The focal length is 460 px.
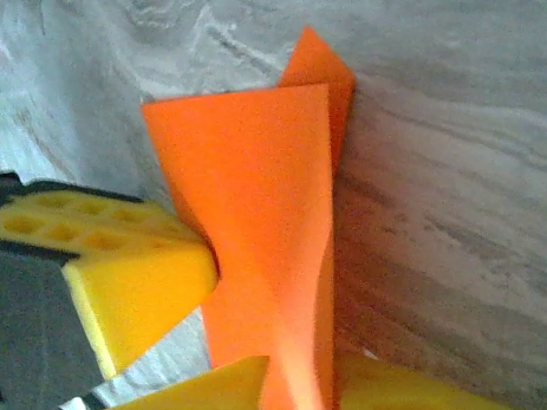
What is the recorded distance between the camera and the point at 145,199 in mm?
162

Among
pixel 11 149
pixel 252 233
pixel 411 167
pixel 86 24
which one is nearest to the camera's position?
pixel 411 167

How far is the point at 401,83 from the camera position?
70 mm

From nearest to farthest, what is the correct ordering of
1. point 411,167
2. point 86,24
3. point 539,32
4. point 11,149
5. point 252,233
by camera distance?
1. point 539,32
2. point 411,167
3. point 252,233
4. point 86,24
5. point 11,149

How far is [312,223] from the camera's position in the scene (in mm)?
92

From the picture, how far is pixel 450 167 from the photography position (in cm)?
6.9

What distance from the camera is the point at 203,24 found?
10.2cm

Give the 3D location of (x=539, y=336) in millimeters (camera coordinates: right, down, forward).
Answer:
(40, 20, 68)

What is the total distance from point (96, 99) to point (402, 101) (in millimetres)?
127

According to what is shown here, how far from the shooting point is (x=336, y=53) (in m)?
0.077

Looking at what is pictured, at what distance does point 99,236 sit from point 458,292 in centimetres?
9.7

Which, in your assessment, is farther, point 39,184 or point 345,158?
point 39,184

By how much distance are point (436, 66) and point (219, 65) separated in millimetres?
54

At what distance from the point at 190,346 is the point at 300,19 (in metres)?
0.144

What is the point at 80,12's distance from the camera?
0.148 m

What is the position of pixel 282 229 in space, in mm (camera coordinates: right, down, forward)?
(2, 5, 101)

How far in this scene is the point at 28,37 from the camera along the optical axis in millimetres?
195

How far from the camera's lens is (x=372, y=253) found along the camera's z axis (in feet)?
0.290

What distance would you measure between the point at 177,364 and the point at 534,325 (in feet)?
0.563

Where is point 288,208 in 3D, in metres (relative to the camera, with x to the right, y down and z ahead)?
(0.003, 0.001, 0.097)

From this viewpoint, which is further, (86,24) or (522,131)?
(86,24)

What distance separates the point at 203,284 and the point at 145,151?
0.156 feet

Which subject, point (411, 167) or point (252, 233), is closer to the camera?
point (411, 167)
